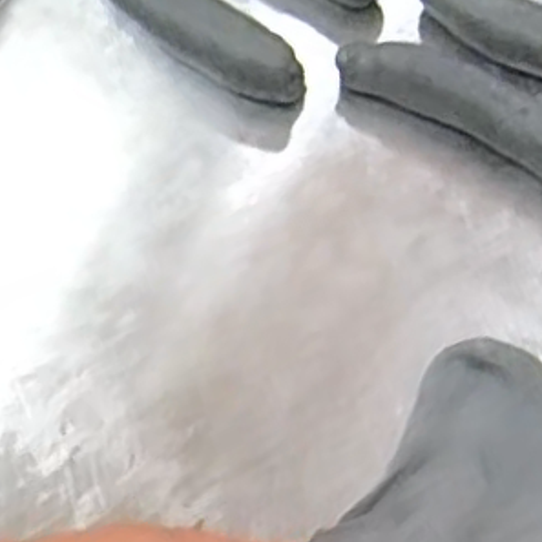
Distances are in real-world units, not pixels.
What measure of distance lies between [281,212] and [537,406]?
0.473 feet

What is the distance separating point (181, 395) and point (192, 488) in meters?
0.040

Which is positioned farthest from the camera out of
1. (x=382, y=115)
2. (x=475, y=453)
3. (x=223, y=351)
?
(x=382, y=115)

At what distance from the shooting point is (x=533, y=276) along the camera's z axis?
441mm

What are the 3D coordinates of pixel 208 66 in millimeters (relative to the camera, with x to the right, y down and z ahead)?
(-28, -95, 491)

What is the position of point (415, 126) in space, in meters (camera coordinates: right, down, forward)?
(0.067, -0.067, 0.479)

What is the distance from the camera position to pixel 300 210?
467mm

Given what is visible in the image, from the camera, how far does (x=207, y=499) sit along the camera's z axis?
1.343ft

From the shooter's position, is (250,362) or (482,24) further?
(482,24)

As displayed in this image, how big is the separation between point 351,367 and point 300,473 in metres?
0.049

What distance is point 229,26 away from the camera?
0.484 m

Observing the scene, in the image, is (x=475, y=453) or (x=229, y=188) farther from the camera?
(x=229, y=188)

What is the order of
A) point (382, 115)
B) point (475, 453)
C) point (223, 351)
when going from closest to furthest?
point (475, 453) → point (223, 351) → point (382, 115)

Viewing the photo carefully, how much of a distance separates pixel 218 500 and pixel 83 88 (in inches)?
8.36

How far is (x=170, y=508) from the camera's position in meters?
0.408

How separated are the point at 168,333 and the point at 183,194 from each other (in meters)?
0.072

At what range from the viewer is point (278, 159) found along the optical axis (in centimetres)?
48.1

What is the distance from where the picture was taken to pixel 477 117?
46.0 cm

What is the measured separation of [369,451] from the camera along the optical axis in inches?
16.05

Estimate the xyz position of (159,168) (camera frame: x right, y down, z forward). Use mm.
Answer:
(-51, -47, 489)

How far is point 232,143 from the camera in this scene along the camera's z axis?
48.6 centimetres

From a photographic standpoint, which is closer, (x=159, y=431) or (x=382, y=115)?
(x=159, y=431)
